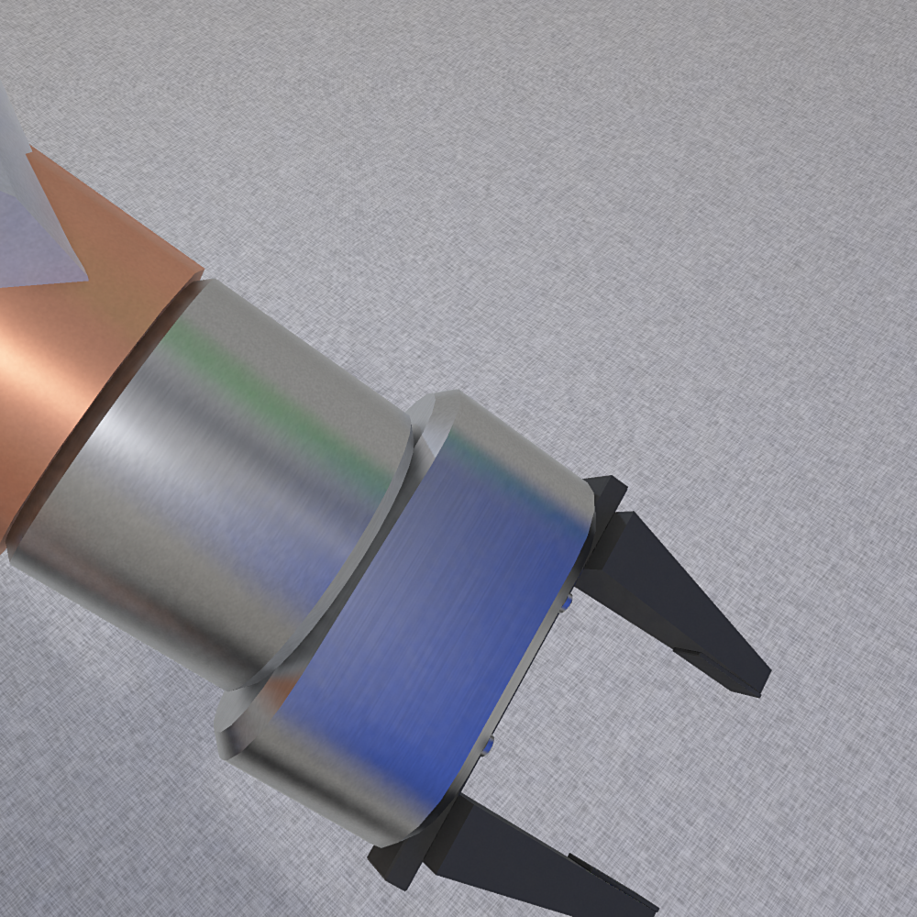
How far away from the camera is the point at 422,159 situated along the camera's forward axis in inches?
57.63

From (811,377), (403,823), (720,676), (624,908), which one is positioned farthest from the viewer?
(811,377)

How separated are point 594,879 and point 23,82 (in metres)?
1.694

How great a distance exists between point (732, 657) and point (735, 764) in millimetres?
810

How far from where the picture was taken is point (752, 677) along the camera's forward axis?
0.237 meters

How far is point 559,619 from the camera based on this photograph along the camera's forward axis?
1.059 meters

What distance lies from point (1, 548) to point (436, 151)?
4.506ft

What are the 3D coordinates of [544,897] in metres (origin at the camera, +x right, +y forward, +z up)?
(0.018, 0.210, -0.094)

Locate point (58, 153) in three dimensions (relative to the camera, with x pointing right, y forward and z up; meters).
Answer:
(-0.606, 1.479, 0.462)

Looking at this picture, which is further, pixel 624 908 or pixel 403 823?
pixel 624 908

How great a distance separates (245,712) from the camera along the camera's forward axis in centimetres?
18.7

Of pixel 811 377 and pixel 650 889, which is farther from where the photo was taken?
pixel 811 377

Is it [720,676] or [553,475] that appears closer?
[553,475]

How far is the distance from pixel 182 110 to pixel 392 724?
152.8cm

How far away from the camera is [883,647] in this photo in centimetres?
103.7

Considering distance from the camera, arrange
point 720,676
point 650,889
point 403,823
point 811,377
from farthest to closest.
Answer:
point 811,377 → point 650,889 → point 720,676 → point 403,823

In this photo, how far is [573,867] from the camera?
0.213 metres

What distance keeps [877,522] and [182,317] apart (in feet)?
3.569

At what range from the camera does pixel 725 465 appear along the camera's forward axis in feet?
3.818

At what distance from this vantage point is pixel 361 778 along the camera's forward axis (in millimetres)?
189

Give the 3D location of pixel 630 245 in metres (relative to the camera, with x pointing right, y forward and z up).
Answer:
(0.240, 1.363, 0.298)

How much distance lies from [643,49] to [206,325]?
63.23 inches

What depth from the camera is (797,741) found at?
0.984 meters
